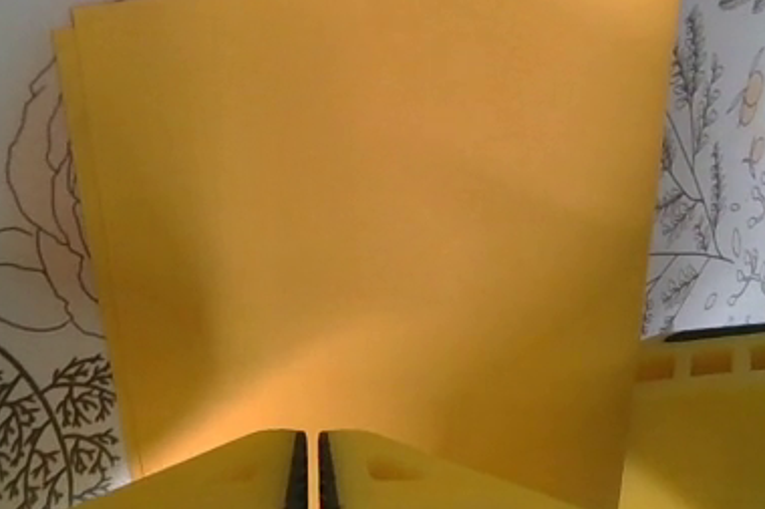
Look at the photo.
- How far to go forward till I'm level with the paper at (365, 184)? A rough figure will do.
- 2 cm
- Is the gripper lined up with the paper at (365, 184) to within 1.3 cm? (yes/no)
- no
